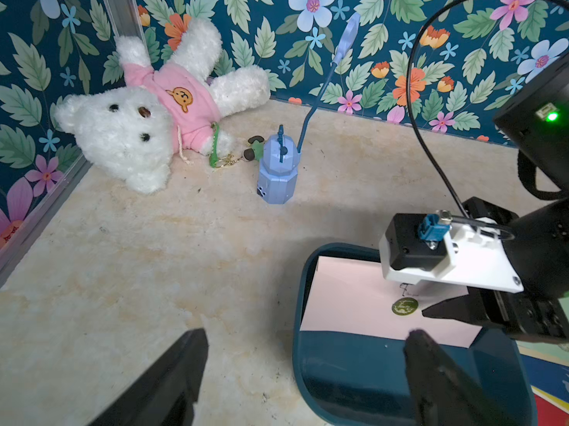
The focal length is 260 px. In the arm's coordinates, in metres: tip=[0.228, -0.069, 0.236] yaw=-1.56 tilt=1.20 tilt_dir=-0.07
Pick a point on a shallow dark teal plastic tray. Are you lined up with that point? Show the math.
Shallow dark teal plastic tray: at (348, 368)
Going straight down, the gripper lands at: (266, 405)
Offset right in the picture ≈ 0.089 m
Offset up in the picture ≈ 0.031 m
Picture right, in the arm's axes = (cos(yaw), sin(yaw)) = (cos(-1.56), sin(-1.56)) = (0.011, -1.000)
Picture up, in the arm's axes = (-sin(yaw), cos(yaw)) = (1.000, 0.011)
Move = offset right × picture right + offset up × picture up = 0.089 × (0.011, -1.000) + 0.031 × (1.000, 0.011) = (0.032, -0.089) m
Target = tip + move = (0.228, -0.069) + (0.032, -0.089) = (0.260, -0.158) m
Distance to move = √(0.032² + (-0.089)²) = 0.095 m
Lined up (within 0.02 m)? 0.095 ≥ 0.02, so no
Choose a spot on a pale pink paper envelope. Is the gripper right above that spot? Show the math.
Pale pink paper envelope: at (351, 294)
Going straight down, the gripper lands at: (266, 405)
Offset right in the picture ≈ 0.074 m
Offset up in the picture ≈ 0.081 m
Picture right, in the arm's axes = (cos(yaw), sin(yaw)) = (cos(-1.56), sin(-1.56)) = (0.011, -1.000)
Picture up, in the arm's axes = (-sin(yaw), cos(yaw)) = (1.000, 0.011)
Move = offset right × picture right + offset up × picture up = 0.074 × (0.011, -1.000) + 0.081 × (1.000, 0.011) = (0.082, -0.073) m
Target = tip + move = (0.228, -0.069) + (0.082, -0.073) = (0.310, -0.142) m
Distance to move = √(0.082² + (-0.073)²) = 0.110 m
Lined up (within 0.02 m)? 0.110 ≥ 0.02, so no
